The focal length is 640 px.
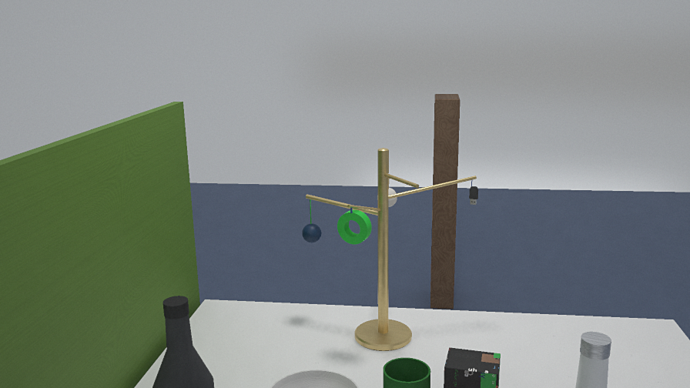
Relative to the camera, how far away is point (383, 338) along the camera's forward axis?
127.4 cm

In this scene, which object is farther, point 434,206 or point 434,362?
point 434,206

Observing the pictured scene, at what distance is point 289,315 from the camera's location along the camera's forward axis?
1410 mm

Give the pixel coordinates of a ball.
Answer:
(311, 232)

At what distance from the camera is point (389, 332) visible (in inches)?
50.98

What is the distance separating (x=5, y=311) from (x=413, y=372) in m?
0.603

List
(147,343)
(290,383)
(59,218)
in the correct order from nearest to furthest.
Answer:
(59,218)
(290,383)
(147,343)

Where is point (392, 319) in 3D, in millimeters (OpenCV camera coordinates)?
(102, 271, 1384)

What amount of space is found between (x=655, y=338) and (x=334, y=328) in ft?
2.129

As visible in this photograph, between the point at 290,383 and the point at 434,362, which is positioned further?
the point at 434,362

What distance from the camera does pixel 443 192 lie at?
294.1 centimetres

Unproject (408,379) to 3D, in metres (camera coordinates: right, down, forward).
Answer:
(0.104, 0.303, 1.042)

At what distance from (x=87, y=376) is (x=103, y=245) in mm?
209

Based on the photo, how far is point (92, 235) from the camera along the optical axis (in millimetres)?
1024

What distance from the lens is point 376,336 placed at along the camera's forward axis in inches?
50.40

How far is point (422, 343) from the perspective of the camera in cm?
127.8

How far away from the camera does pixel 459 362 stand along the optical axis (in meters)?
0.984

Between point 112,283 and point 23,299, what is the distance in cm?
24.3
